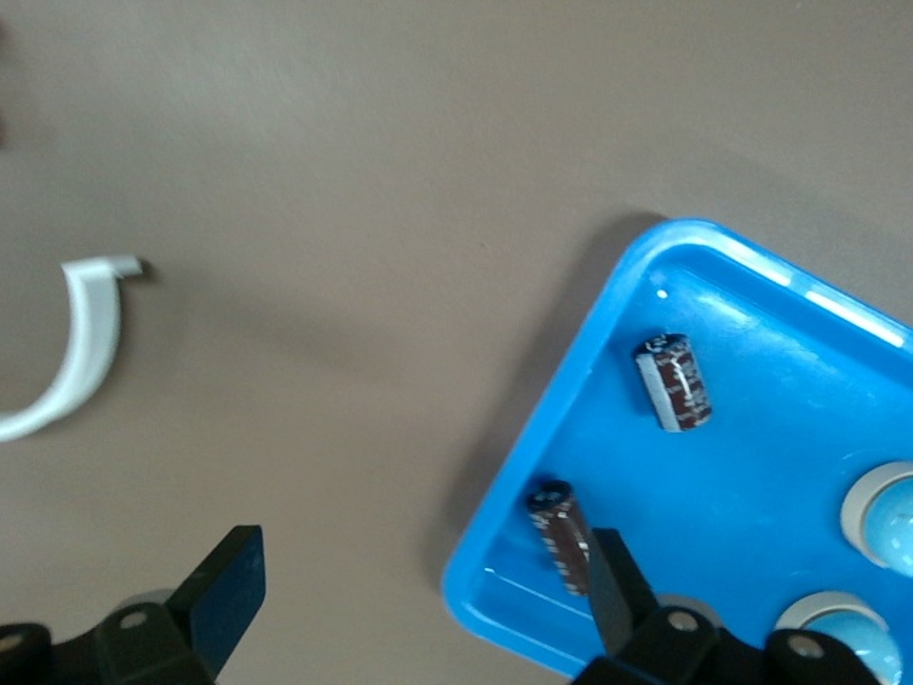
(1) how far in front of the tool tip is the electrolytic capacitor @ (x=666, y=363), along the approach
Report lengths in millimeters. Reply in plain English.
Solution: The fingertips would draw even with the electrolytic capacitor @ (x=666, y=363) after a forward move of 122 millimetres.
(2) Please report the up or down distance, in the wrist camera image, between the gripper's pointing line and the electrolytic capacitor @ (x=666, y=363). Report lengths in millimeters. Reply in plain English.
Solution: The up/down move of the end effector in its own frame that lines it up with the electrolytic capacitor @ (x=666, y=363) is 44 millimetres up.
(3) My fingers vs the electrolytic capacitor @ (x=666, y=363): how far apart, left to right? Report lengths in millimeters. Reply in plain English.
Solution: Seen from the wrist camera, the electrolytic capacitor @ (x=666, y=363) is offset from the fingertips by 115 millimetres to the right.
